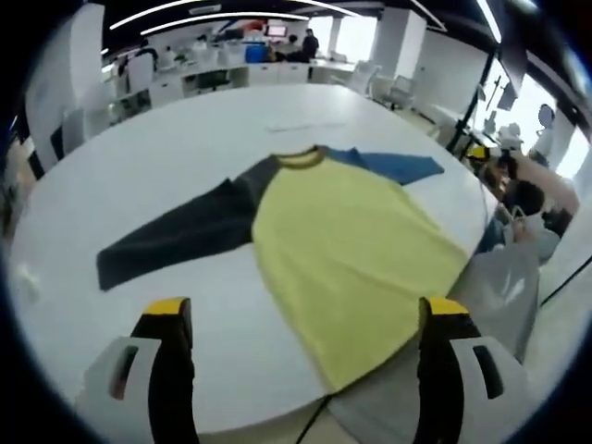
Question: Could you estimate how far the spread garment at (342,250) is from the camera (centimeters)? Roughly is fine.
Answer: Roughly 30 cm.

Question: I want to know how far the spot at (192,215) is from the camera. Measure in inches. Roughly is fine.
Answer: Roughly 12 in.

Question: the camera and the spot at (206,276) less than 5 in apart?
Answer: No.

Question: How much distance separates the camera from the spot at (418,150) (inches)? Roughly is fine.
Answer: Roughly 24 in.

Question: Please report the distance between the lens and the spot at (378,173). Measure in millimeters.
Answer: Roughly 445 mm.

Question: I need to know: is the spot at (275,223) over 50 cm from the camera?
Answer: No.

